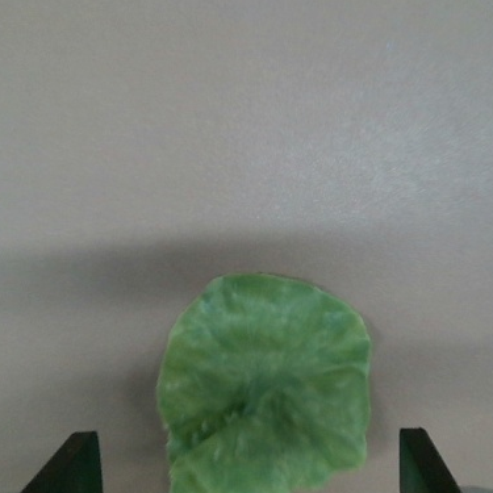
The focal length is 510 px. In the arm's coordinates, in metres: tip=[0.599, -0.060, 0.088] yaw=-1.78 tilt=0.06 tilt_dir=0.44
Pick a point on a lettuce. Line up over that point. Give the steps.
Lettuce: at (264, 400)
Spot straight below the gripper: (268, 359)
Gap right in the image ~ -0.002 m
Gap up in the image ~ -0.021 m
Image right, in the arm's axes = (cos(yaw), sin(yaw)) = (cos(-1.78), sin(-1.78)) = (-0.208, -0.978)
Image up, in the arm's axes = (-sin(yaw), cos(yaw)) = (0.978, -0.208)
Move = gap right * image right + gap up * image up = -0.002 * (-0.208, -0.978) + (-0.021) * (0.978, -0.208) = (-0.020, 0.006) m
Target = tip + move = (0.599, -0.060) + (-0.020, 0.006) = (0.579, -0.054) m
Length of the move = sqrt((-0.020)**2 + 0.006**2) = 0.021 m
Already lined up (within 0.02 m)? 0.021 >= 0.02, so no
